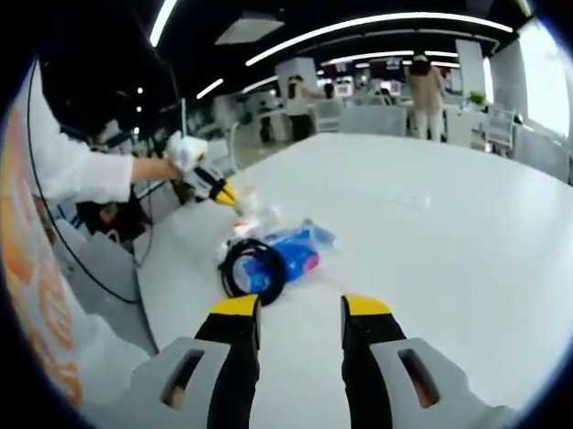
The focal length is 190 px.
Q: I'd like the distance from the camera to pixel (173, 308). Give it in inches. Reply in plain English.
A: Pixel (173, 308) sits 12in from the camera.
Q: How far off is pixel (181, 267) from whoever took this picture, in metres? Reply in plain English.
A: The range from the camera to pixel (181, 267) is 0.40m.
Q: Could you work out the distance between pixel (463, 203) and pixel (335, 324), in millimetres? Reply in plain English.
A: Between pixel (463, 203) and pixel (335, 324), the distance is 417mm.
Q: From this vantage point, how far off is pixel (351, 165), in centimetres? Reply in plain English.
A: Seen from the camera, pixel (351, 165) lies at a depth of 63cm.
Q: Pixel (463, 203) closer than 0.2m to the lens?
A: No.
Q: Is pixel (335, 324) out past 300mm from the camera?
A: No.
